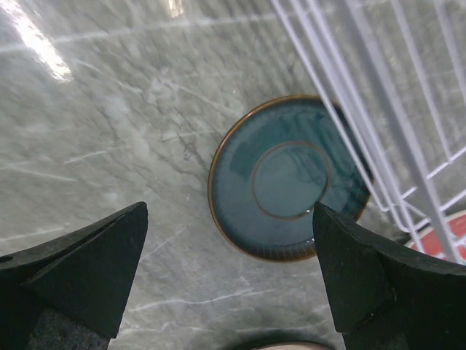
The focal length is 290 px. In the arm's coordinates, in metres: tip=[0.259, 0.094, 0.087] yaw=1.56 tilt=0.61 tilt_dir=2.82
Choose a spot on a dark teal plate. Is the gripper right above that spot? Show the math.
Dark teal plate: at (284, 160)
Going straight down, the gripper lands at: (213, 172)
Offset right in the image ≈ 0.059 m
Offset up in the image ≈ 0.004 m
Image right, in the arm's axes = (cos(yaw), sin(yaw)) = (cos(1.56), sin(1.56)) = (0.011, 1.000)
Image up, in the arm's axes = (-sin(yaw), cos(yaw)) = (-1.000, 0.011)
Move = offset right · image right + offset up · image up = 0.059 · (0.011, 1.000) + 0.004 · (-1.000, 0.011) = (-0.003, 0.059) m
New position = tip + move = (0.259, 0.094) + (-0.003, 0.059) = (0.256, 0.153) m
Length of the move = √((-0.003)² + 0.059²) = 0.059 m
Lined up (within 0.02 m)? 0.059 ≥ 0.02, so no
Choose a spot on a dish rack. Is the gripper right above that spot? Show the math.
Dish rack: at (357, 61)
Going straight down, the gripper lands at: (213, 172)
Offset right in the image ≈ 0.118 m
Offset up in the image ≈ 0.079 m
Image right, in the arm's axes = (cos(yaw), sin(yaw)) = (cos(1.56), sin(1.56)) = (0.011, 1.000)
Image up, in the arm's axes = (-sin(yaw), cos(yaw)) = (-1.000, 0.011)
Move = offset right · image right + offset up · image up = 0.118 · (0.011, 1.000) + 0.079 · (-1.000, 0.011) = (-0.078, 0.119) m
New position = tip + move = (0.259, 0.094) + (-0.078, 0.119) = (0.181, 0.213) m
Length of the move = √((-0.078)² + 0.119²) = 0.142 m
Lined up (within 0.02 m)? 0.142 ≥ 0.02, so no
